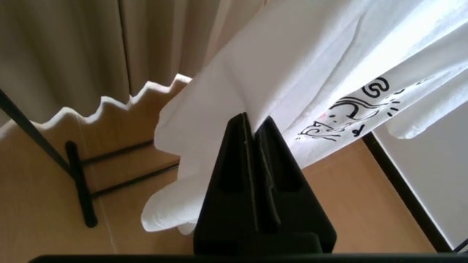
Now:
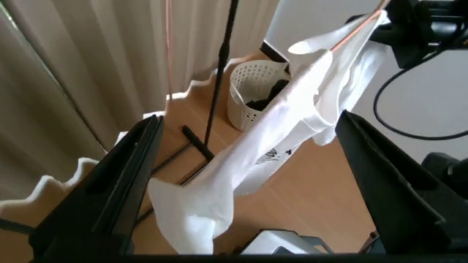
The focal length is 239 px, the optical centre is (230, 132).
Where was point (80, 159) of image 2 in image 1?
[105, 100]
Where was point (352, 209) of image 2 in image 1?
[359, 247]
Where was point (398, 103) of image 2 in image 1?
[448, 153]
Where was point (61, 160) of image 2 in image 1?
[88, 93]
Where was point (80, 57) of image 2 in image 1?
out of view
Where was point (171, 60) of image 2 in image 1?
[230, 30]
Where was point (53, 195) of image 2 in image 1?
[68, 125]
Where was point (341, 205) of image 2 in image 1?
[348, 239]
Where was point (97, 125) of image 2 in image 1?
[136, 70]
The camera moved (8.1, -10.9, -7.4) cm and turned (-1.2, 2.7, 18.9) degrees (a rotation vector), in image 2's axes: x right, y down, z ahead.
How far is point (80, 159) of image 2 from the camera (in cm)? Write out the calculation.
Same point in image 1: (105, 100)
Lens distortion: small
With the camera's turn undone = (105, 100) rotated by (1.2, -2.7, -18.9) degrees = (86, 139)
Parallax in y = 139 - 159 = -20 px
Pixels from centre = 139 - 132 = 7 px
Depth = (focal length * move down - pixels from centre * move ahead) / parallax = (239 * (-10.9) - 7 * (-7.4)) / (-20) = (-2605.1 - (-51.8)) / (-20) = -2553.3 / (-20) = 127.7 cm
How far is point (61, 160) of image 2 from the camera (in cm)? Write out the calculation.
Same point in image 1: (88, 93)
Lens distortion: small
With the camera's turn undone = (88, 93) rotated by (1.2, -2.7, -18.9) degrees = (66, 138)
Parallax in y = 138 - 160 = -22 px
Pixels from centre = 138 - 132 = 6 px
Depth = (focal length * move down - pixels from centre * move ahead) / parallax = (239 * (-10.9) - 6 * (-7.4)) / (-22) = (-2605.1 - (-44.4)) / (-22) = -2560.7 / (-22) = 116.4 cm
